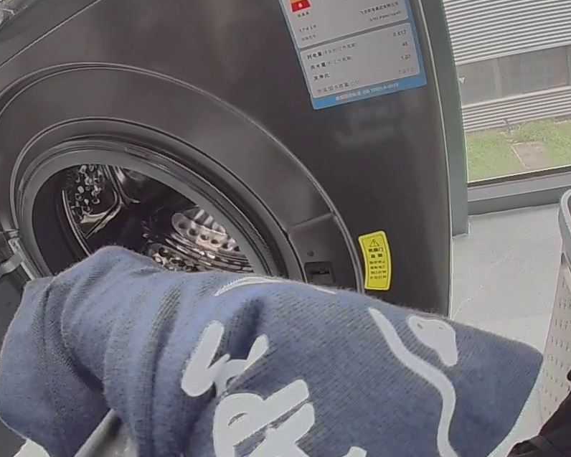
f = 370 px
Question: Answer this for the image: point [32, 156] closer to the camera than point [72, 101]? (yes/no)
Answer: no

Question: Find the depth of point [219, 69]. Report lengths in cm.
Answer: 22 centimetres from the camera.

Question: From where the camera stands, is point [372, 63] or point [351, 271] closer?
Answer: Pretty sure it's point [372, 63].

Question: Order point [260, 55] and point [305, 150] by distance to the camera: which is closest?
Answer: Point [260, 55] is the nearer one.

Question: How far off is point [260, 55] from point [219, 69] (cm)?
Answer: My estimate is 3 centimetres.

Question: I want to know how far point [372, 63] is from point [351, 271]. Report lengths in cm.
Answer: approx 16 centimetres

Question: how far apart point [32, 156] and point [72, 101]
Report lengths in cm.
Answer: Around 9 centimetres.

